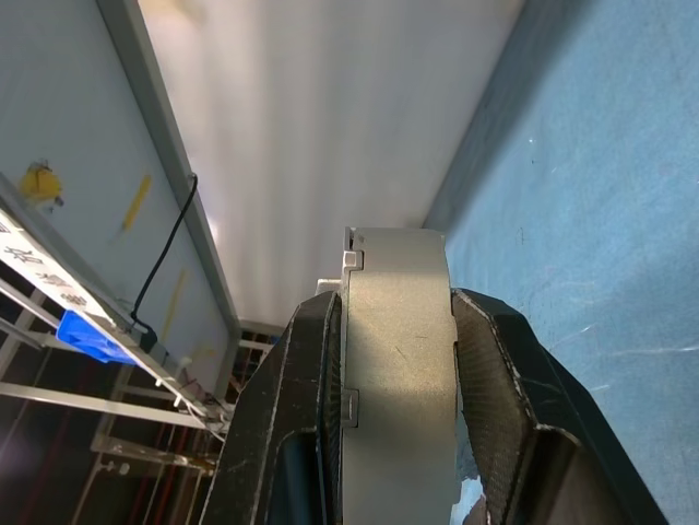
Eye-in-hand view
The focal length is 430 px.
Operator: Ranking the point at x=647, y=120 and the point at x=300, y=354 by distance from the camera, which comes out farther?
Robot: Probably the point at x=647, y=120.
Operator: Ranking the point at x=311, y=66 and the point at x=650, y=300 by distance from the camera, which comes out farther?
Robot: Probably the point at x=311, y=66.
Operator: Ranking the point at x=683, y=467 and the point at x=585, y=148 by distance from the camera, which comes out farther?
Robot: Probably the point at x=585, y=148.
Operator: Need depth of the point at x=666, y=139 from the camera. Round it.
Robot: 0.21 meters from the camera.
